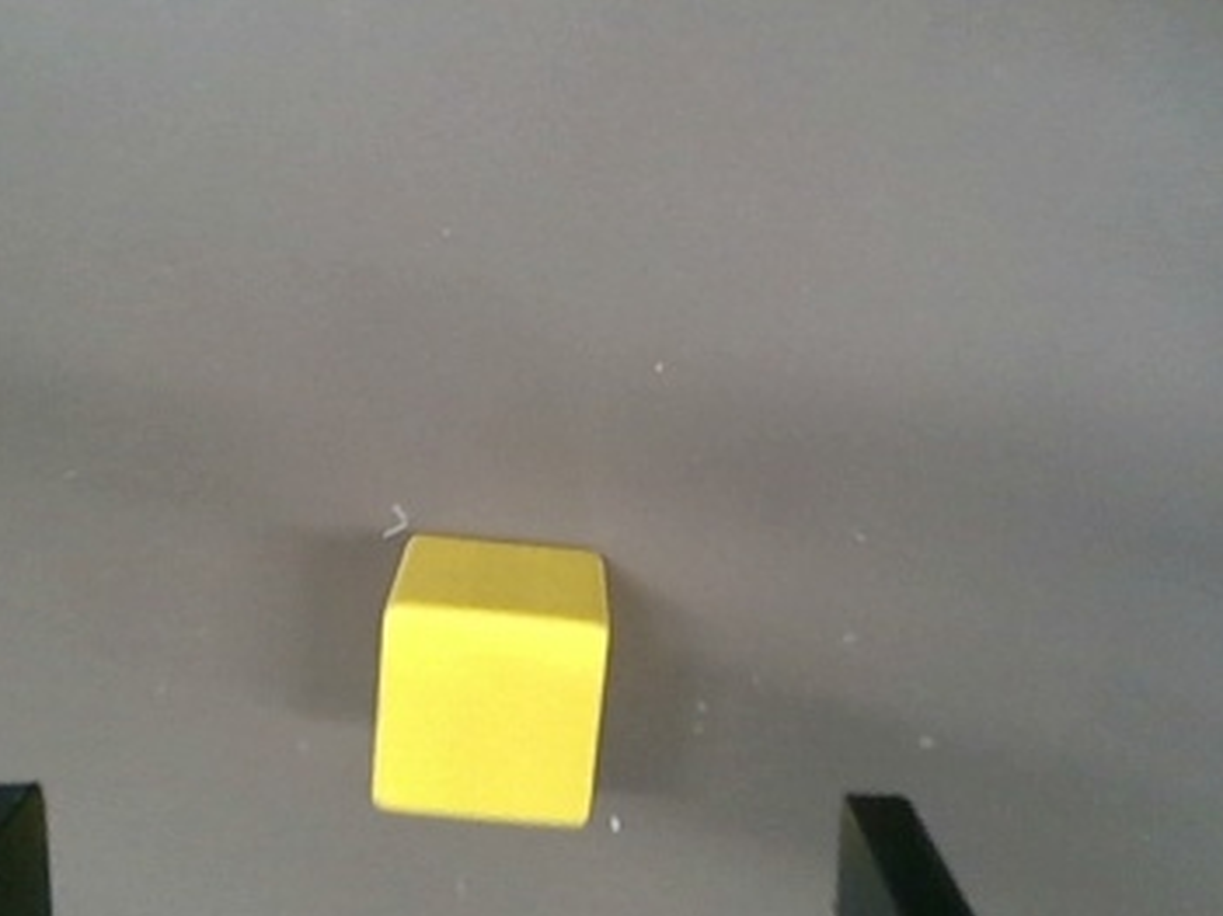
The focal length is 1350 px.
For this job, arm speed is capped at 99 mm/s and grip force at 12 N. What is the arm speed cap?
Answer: The arm speed is capped at 99 mm/s.
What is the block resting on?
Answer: A plain grey surface
Would you mind estimating how wide the block seen at [496, 677] is, in m? Roughly is fine. Reply in plain English.
Answer: My estimate is 0.05 m.
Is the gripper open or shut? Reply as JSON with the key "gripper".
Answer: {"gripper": "open"}
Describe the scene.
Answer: A single yellow block sits on a plain grey surface scattered with small pale specks. Two dark gripper fingers show at the bottom edge, one on each side. Soft shadows fall around the block.
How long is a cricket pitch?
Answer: 22 yards, about 20 metres
